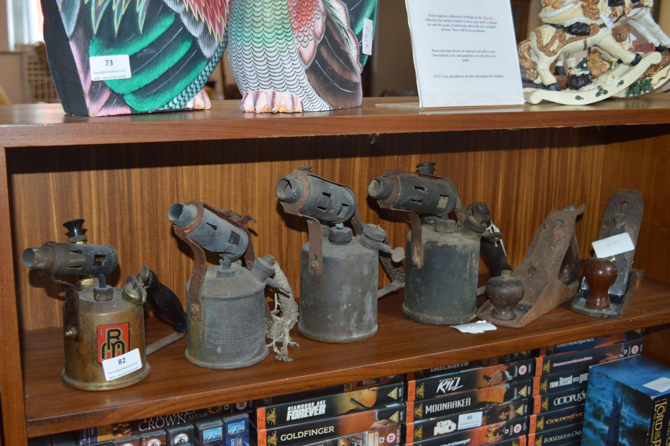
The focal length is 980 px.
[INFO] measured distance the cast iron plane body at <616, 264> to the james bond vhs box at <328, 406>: 47 centimetres
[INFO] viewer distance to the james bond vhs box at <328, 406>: 127 centimetres
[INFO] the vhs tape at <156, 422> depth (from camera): 120 centimetres
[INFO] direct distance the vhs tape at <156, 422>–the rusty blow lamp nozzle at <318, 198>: 34 centimetres
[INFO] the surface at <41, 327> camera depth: 127 centimetres
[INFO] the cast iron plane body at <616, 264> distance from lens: 141 centimetres
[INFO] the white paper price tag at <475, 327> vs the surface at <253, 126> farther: the white paper price tag at <475, 327>
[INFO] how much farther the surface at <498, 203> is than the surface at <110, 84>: 48 centimetres
